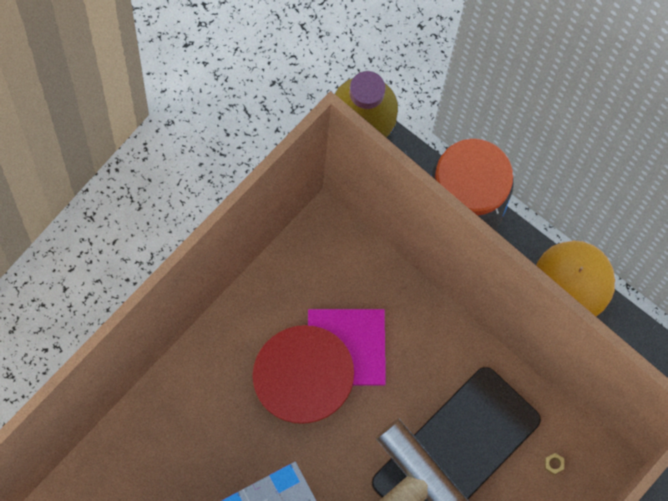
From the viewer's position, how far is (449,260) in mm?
1639

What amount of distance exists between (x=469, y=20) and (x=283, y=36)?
44.6cm

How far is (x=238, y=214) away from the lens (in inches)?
61.24

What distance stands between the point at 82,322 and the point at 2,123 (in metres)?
0.409

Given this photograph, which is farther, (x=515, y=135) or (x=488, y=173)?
(x=515, y=135)

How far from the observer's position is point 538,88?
6.859 feet

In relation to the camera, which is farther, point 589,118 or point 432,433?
point 589,118

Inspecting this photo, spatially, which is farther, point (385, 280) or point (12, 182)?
point (12, 182)

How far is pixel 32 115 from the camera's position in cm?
206.5

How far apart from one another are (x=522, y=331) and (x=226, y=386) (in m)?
0.269

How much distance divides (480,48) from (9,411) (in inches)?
28.52

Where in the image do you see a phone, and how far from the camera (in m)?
(471, 433), 1.684 m

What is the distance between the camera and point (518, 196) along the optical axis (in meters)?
2.402

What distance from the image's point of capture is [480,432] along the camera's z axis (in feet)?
5.529

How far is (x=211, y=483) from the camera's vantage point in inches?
65.80

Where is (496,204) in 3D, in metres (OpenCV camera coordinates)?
(0.140, -0.039, 1.633)

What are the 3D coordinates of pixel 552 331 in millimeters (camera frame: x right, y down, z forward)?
(182, 67, 1582)

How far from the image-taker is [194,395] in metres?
1.693
